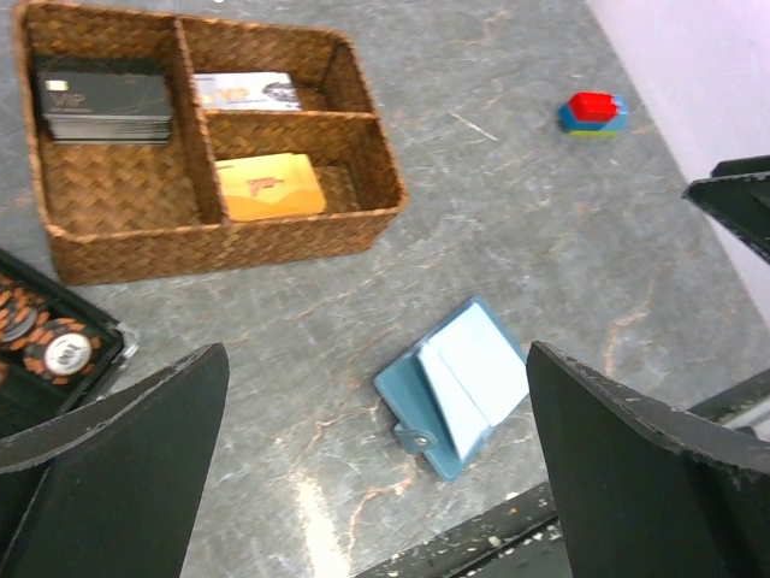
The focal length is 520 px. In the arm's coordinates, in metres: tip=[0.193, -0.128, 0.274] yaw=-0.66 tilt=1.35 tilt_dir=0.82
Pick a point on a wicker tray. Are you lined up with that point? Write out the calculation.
Wicker tray: at (132, 211)
Going straight down, the gripper lands at: (233, 467)
Offset right in the picture ~ -0.102 m
Offset up in the picture ~ 0.187 m
Picture right, in the arm's axes = (cos(yaw), sin(yaw)) = (cos(-0.66), sin(-0.66)) = (0.790, -0.613)
Picture up, in the arm's axes = (-sin(yaw), cos(yaw)) = (0.613, 0.790)
Move = offset right * picture right + offset up * picture up = -0.102 * (0.790, -0.613) + 0.187 * (0.613, 0.790) = (0.034, 0.210) m
Goal = tip + move = (0.193, -0.128) + (0.034, 0.210) = (0.227, 0.082) m
Distance to move = sqrt(0.034**2 + 0.210**2) = 0.213 m
Lined up (within 0.02 m)? 0.213 >= 0.02, so no
